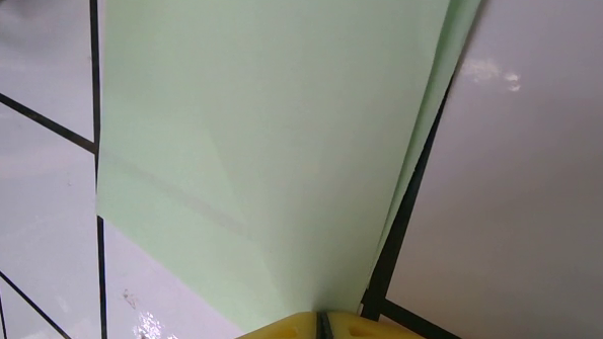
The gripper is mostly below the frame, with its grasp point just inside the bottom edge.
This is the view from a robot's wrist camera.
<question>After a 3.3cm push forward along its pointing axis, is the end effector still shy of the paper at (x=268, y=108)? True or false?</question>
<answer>False.</answer>
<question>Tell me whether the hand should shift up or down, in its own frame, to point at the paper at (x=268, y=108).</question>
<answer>Up.</answer>
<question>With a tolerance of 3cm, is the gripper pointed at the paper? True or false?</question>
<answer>False.</answer>
